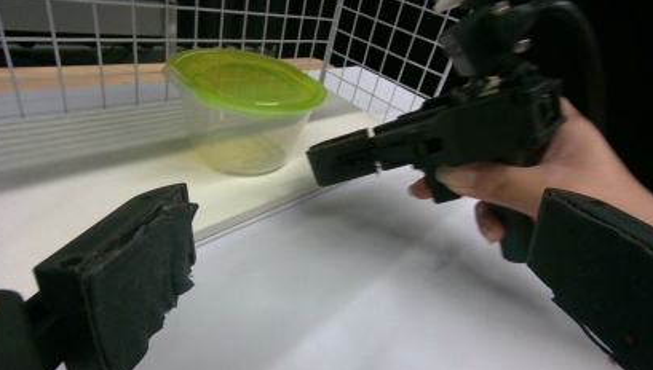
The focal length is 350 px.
[request] Estimate depth: the spot at pixel 77,163. Measure in centimetres. Round it.
[reply] 21 cm
[request] Estimate how far from the lens the spot at pixel 63,165 is. Measure in centimetres. Round it.
[reply] 21 cm
[request] Checking: how far is the spot at pixel 476,118 from my camera right now? Measure in centimetres. Round it.
[reply] 17 cm
[request] what is distance of the spot at pixel 518,342 to the camera
Measure in centimetres. Round it.
[reply] 21 cm
